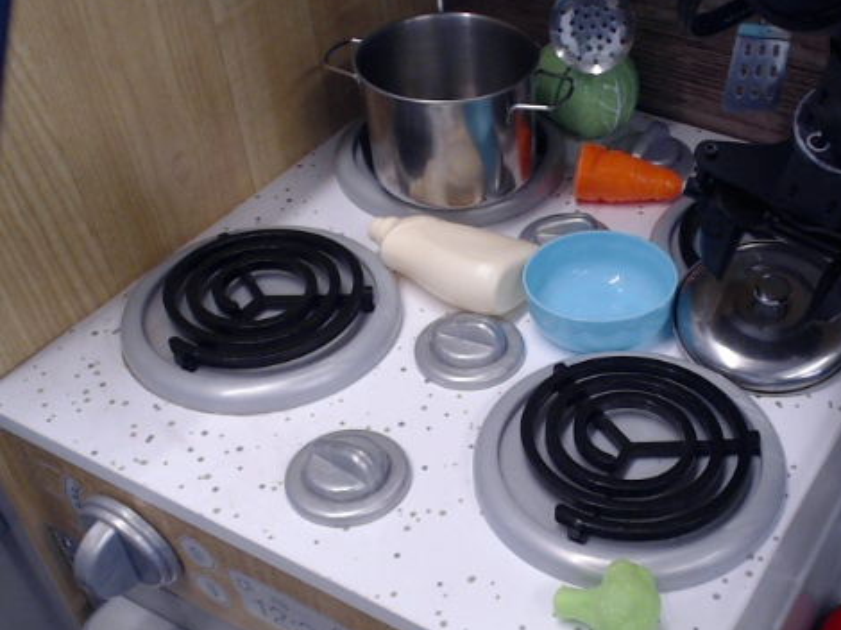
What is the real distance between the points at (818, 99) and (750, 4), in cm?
12.1
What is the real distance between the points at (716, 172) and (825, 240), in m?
0.054
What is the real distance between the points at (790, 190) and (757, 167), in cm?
2.4
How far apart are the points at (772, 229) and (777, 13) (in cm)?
19.0
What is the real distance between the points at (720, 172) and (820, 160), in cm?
5.8
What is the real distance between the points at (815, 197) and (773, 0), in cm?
15.7
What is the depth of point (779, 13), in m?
0.269
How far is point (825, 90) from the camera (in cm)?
37.5
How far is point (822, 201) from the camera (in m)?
0.415
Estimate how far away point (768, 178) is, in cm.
43.5
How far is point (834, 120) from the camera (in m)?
0.378
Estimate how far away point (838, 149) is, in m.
0.383
